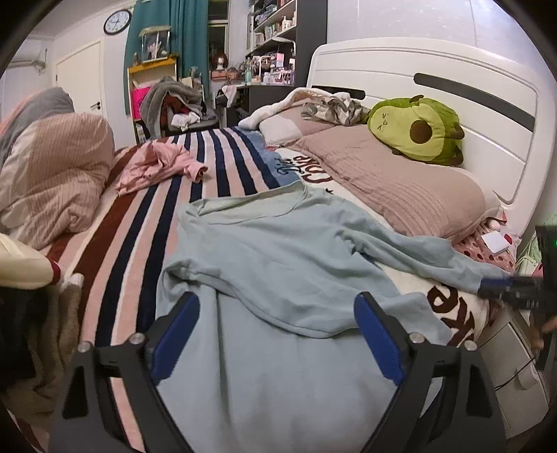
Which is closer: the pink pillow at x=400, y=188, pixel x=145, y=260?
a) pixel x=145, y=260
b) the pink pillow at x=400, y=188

a)

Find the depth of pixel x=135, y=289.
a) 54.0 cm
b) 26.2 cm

b)

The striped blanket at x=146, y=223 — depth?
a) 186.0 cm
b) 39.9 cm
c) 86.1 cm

b)

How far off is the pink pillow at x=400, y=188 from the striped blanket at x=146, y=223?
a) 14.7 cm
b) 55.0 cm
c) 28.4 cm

b)

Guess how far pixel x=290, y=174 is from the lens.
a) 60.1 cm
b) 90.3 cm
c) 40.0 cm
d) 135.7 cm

a)

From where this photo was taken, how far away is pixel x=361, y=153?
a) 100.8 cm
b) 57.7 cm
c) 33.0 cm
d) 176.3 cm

b)

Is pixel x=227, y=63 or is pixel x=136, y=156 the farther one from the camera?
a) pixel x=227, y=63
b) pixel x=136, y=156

a)

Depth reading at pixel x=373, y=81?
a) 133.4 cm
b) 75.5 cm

b)

